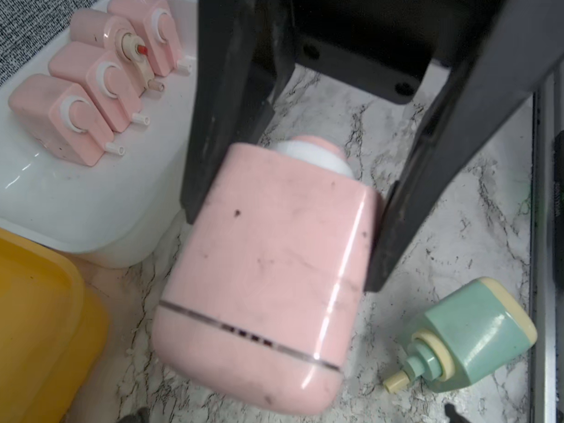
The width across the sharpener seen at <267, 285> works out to 5.2 cm.
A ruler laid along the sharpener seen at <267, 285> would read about 7.6 cm.
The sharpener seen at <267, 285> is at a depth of 8.1 cm.
